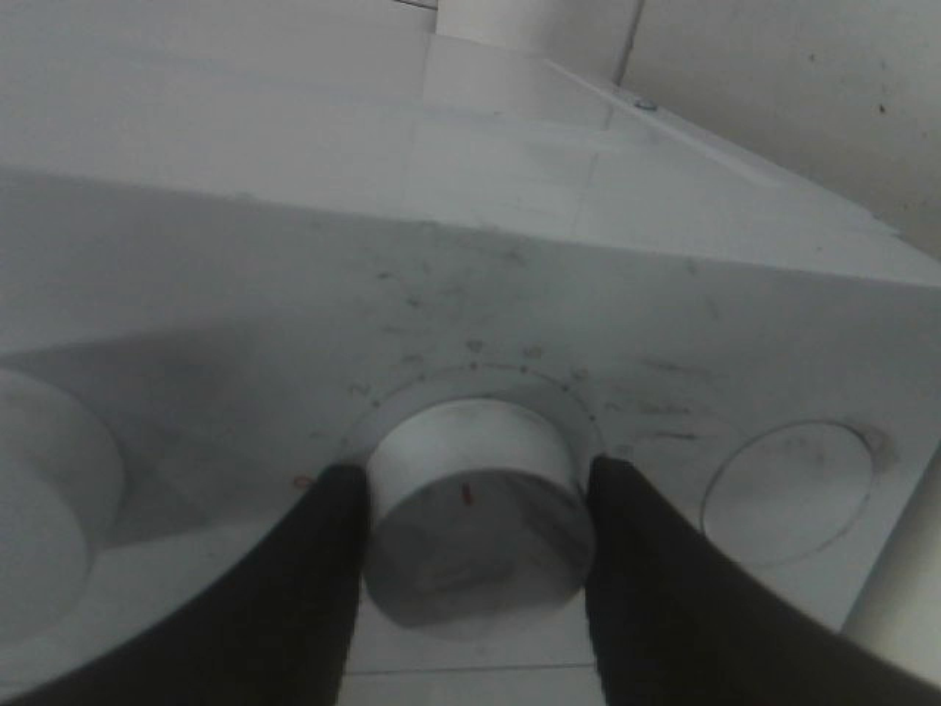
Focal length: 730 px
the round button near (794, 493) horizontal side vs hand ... Right.
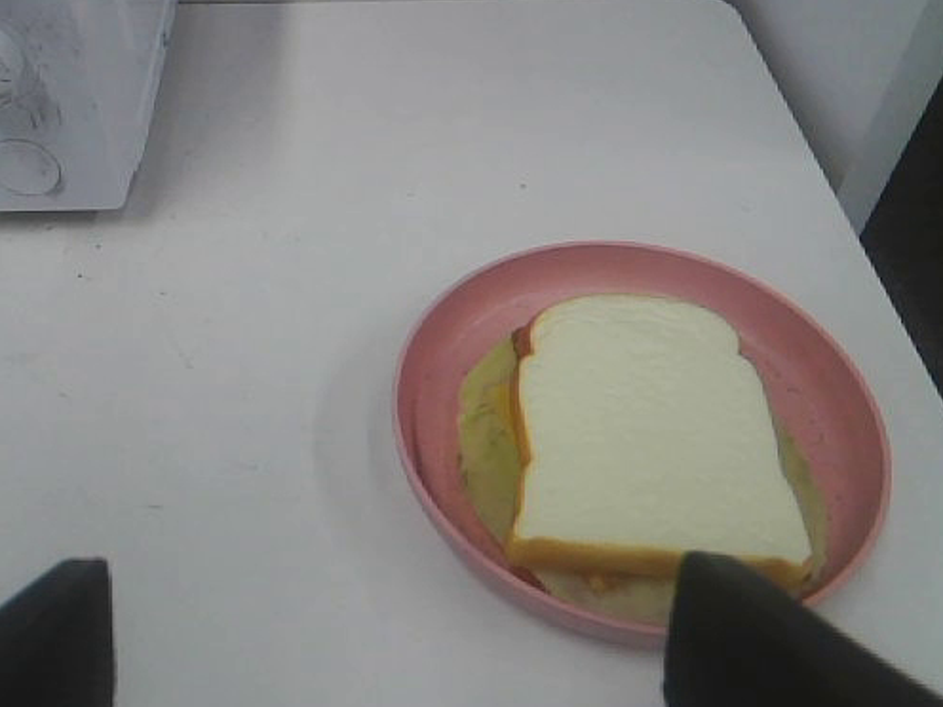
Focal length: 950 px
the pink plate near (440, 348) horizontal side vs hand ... Right.
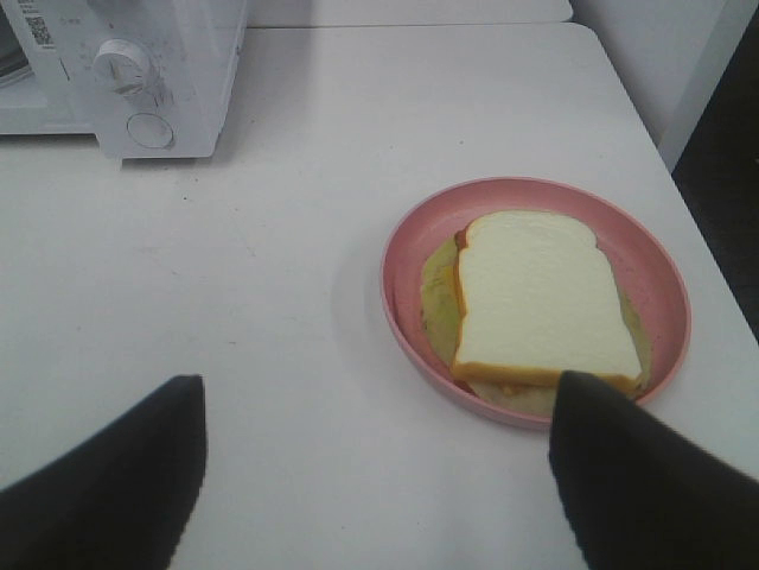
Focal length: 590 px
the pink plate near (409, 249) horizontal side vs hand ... Right.
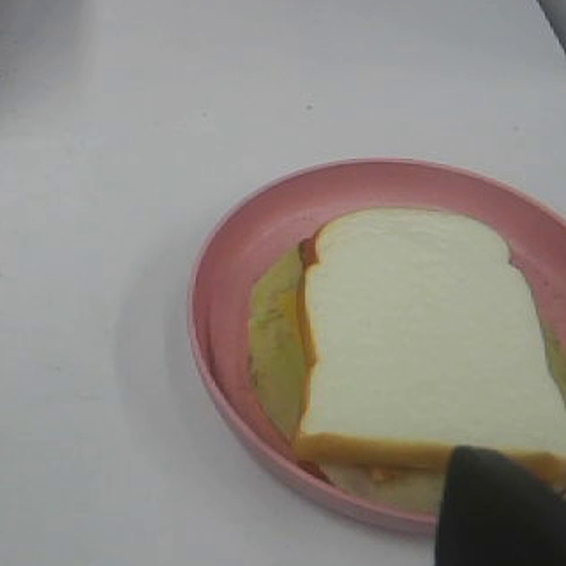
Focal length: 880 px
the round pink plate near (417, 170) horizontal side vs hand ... Right.
